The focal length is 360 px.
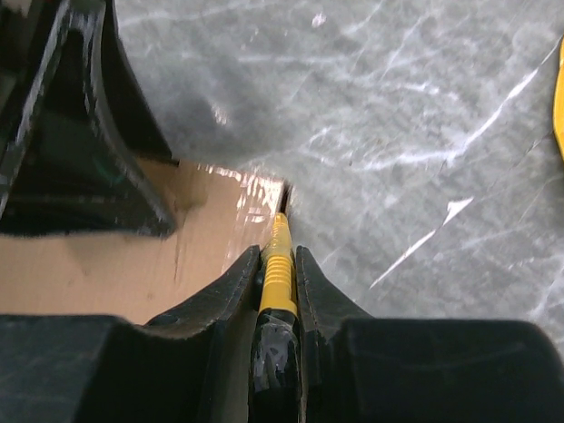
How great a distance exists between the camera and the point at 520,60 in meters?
0.267

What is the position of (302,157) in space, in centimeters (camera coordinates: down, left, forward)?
(-4.0, -1.6, 26.5)

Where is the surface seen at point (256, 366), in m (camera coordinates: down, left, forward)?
(0.037, 0.006, 0.086)

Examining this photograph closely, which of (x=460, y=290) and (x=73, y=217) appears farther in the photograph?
(x=460, y=290)

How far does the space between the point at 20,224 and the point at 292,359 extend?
133mm

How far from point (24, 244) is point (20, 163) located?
3.95 inches

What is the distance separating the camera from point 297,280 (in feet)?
0.348

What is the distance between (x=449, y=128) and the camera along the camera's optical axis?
0.264m

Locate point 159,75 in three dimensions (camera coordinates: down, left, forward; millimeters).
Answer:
(-104, 94, 274)

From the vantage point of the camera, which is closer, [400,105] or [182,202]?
[182,202]

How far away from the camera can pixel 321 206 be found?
10.30 inches

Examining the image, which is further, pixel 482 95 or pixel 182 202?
pixel 482 95

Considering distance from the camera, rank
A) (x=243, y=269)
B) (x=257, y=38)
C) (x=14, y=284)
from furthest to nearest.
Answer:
(x=257, y=38) > (x=14, y=284) > (x=243, y=269)

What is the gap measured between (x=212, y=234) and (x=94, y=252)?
2.65 inches

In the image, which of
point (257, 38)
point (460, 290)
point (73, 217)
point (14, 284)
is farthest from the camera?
point (257, 38)

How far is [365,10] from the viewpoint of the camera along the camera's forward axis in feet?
0.899

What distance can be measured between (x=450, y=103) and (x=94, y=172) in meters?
0.245

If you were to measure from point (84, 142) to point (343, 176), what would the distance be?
0.572 ft

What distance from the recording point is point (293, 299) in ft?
0.345

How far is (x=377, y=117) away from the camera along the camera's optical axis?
0.874ft

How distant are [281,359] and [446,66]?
0.266 meters

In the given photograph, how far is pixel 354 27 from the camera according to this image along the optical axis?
27.3cm

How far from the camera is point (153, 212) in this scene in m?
0.180
